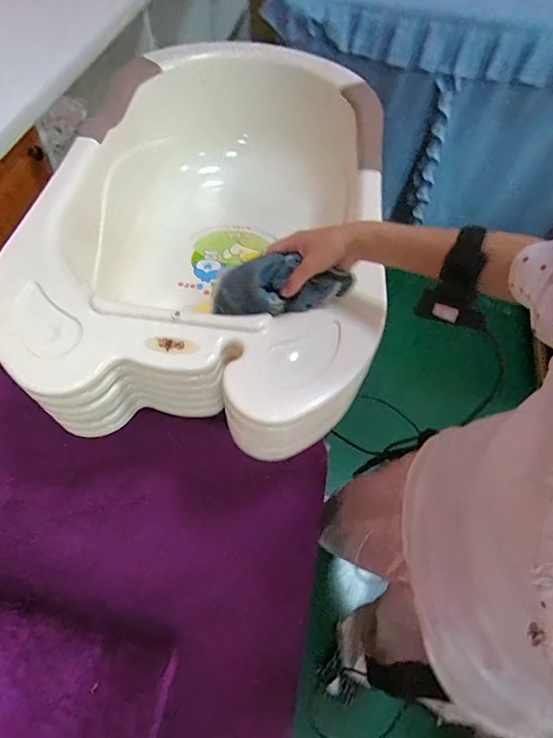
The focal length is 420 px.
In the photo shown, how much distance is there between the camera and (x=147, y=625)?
659 mm

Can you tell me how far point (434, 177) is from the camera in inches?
61.37

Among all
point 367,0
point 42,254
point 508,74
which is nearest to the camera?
point 42,254

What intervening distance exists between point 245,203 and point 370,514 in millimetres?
730

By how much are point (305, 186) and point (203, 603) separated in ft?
2.772

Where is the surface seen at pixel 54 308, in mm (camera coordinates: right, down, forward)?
(-272, -74, 521)

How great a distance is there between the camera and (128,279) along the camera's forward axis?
0.723 meters

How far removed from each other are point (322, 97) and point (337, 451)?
71.0 centimetres

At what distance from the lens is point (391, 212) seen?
1.729 metres

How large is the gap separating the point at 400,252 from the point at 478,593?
32.6 centimetres

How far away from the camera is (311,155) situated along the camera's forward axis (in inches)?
35.54

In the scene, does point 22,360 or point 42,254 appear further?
point 42,254

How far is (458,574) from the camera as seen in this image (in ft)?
1.172

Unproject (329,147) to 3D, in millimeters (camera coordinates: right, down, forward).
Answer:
(109, -456, 876)

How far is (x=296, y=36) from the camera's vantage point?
131.6 centimetres

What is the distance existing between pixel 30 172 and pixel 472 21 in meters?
1.188

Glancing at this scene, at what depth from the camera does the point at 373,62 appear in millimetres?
1331

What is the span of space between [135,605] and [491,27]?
161.9cm

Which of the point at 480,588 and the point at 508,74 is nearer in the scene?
the point at 480,588

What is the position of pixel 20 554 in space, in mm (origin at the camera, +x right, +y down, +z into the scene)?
(-390, 282, 648)

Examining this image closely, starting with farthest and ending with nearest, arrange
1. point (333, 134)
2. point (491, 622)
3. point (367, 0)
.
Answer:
point (367, 0) > point (333, 134) > point (491, 622)

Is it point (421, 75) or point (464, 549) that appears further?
point (421, 75)

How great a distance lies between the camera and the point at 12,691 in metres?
0.528
